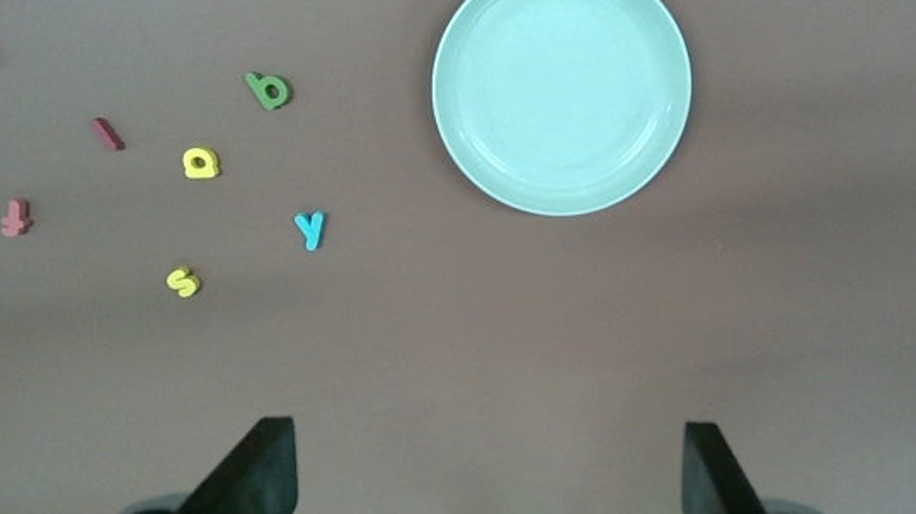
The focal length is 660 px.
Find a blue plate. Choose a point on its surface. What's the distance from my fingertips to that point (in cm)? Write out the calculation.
Where the fingertips would meet: at (495, 436), depth: about 16.4 cm
Blue plate: at (562, 62), depth: about 51.9 cm
Ahead = object depth - fingertip depth = 51.9 - 16.4 = 35.5 cm
Right of the fingertips: about 3.0 cm
Down from the fingertips: about -16.6 cm
Straight-line distance = sqrt(ahead^2 + right^2 + down^2) = sqrt(35.5^2 + 3.0^2 + (-16.6)^2) = 39.3 cm
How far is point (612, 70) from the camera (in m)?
0.52
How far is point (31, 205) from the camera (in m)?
0.55
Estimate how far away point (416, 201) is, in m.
0.56
